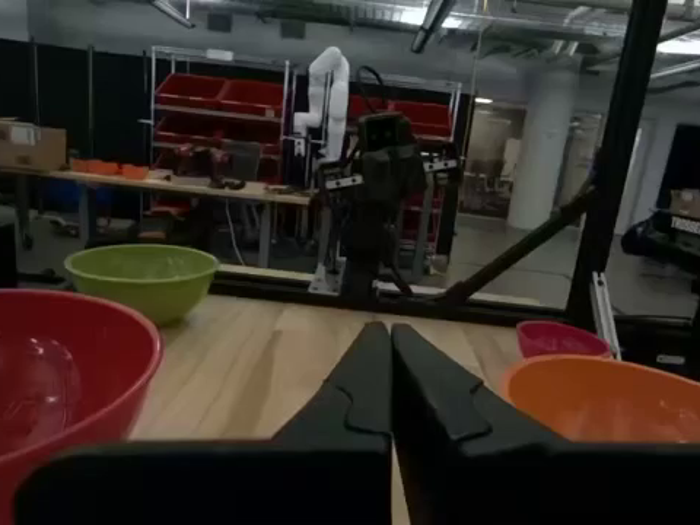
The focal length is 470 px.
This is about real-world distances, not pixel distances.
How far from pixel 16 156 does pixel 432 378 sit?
3.623m

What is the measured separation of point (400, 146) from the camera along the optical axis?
608 millimetres

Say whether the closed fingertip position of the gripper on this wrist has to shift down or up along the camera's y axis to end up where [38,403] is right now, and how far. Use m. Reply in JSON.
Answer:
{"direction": "down", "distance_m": 0.084}

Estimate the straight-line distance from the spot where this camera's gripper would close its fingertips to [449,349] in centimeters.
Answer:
55.4

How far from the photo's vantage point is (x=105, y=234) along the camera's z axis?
3122mm

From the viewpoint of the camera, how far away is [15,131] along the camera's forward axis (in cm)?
294.6

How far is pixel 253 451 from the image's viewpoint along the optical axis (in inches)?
1.40

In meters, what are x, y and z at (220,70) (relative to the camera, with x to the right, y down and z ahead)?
(-1.212, -1.802, 4.456)

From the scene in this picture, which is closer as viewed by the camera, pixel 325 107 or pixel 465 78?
pixel 325 107

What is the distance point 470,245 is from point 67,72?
160.73 inches

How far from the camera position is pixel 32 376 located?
0.359 meters

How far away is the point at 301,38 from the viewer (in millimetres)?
4740

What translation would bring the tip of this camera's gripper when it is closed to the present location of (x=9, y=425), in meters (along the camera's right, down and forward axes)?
(-0.255, 0.096, 0.226)

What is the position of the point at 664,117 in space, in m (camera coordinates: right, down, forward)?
(3.167, -1.462, 4.681)

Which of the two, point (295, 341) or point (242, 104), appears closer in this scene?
point (295, 341)

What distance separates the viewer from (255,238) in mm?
3432

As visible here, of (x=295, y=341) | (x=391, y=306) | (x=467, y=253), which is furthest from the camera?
(x=467, y=253)

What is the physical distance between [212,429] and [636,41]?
0.772 m

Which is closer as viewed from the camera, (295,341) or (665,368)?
(295,341)

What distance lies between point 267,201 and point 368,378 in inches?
110.80

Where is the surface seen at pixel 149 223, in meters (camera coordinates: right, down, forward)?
(-1.249, -0.240, 2.954)

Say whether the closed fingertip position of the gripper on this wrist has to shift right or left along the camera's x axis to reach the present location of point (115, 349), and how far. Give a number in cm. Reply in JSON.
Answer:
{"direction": "left", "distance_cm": 19.2}

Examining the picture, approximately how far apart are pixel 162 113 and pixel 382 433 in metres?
4.595

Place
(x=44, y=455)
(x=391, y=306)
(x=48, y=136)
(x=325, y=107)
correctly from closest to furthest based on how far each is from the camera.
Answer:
(x=44, y=455) < (x=391, y=306) < (x=325, y=107) < (x=48, y=136)

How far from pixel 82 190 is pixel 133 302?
10.014 feet

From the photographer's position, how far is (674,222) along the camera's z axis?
0.850 meters

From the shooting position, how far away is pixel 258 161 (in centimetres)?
328.3
